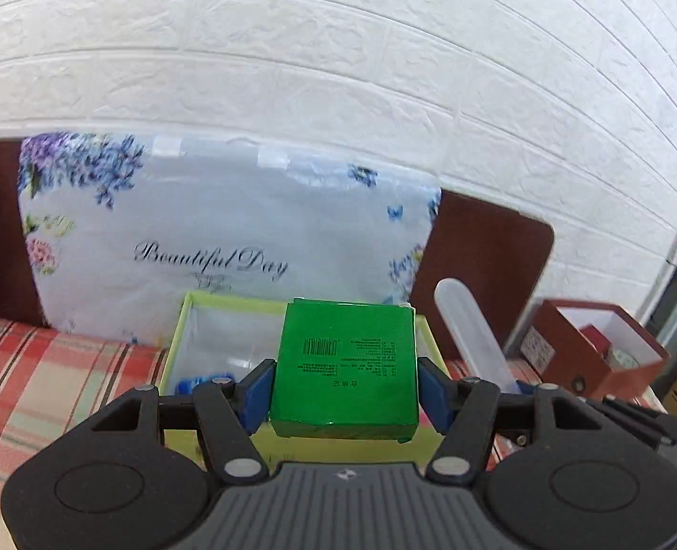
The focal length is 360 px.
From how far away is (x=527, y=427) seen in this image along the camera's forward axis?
8.2 cm

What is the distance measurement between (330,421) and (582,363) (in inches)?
18.31

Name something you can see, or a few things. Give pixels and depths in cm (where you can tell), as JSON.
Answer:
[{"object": "brown open box", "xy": [593, 342]}, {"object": "floral bag", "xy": [218, 242], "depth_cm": 35.0}, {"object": "open lime-green storage box", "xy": [175, 337], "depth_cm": 30.1}, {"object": "flat green box", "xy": [346, 366], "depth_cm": 13.6}]

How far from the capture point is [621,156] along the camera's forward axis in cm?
40.7

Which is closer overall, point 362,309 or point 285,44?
point 362,309

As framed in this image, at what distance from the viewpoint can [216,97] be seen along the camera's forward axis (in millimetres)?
298

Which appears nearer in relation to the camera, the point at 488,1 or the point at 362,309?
the point at 362,309

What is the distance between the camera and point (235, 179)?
0.322 metres

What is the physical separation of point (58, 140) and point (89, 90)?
0.199ft

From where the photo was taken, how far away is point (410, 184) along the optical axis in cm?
36.3

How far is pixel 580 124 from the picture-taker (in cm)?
37.0

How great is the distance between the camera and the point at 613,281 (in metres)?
0.549

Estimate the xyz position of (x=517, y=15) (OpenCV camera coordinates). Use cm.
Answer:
(20.6, -30.3, 28.8)

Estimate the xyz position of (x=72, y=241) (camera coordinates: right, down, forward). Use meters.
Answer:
(-0.296, -0.038, 0.309)

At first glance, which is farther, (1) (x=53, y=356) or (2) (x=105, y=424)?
(1) (x=53, y=356)

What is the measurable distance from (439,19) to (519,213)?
0.257 meters

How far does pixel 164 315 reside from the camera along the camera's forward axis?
15.04 inches

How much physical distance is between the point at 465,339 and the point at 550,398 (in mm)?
119
